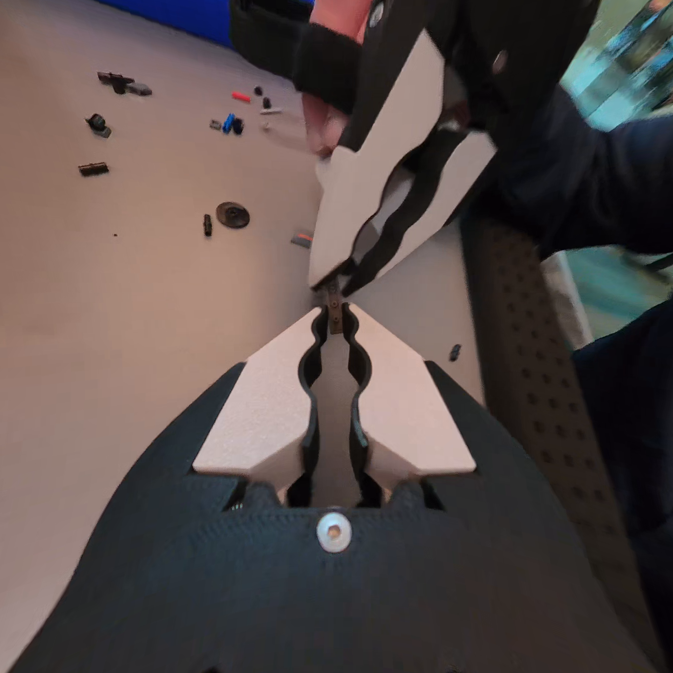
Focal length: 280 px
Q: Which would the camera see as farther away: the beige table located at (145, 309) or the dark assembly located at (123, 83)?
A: The dark assembly.
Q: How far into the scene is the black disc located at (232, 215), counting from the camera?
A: 21.4cm.
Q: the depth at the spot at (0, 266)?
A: 15.1cm.
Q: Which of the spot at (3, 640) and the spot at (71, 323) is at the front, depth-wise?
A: The spot at (3, 640).
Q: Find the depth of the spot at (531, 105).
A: 12.5cm.
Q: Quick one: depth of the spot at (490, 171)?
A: 14.3cm.
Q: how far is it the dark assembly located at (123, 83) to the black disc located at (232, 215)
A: 14.1cm.
